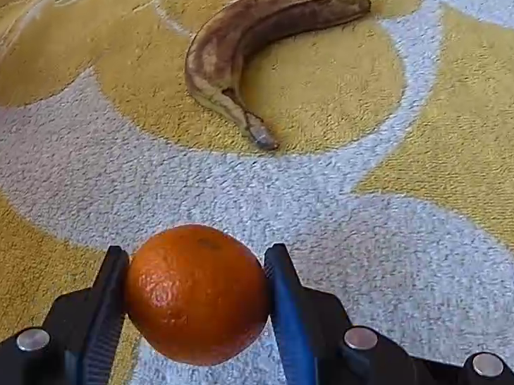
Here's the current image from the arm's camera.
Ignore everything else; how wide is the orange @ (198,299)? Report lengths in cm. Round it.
4 centimeters
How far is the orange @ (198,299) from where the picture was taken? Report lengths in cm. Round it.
10 centimeters
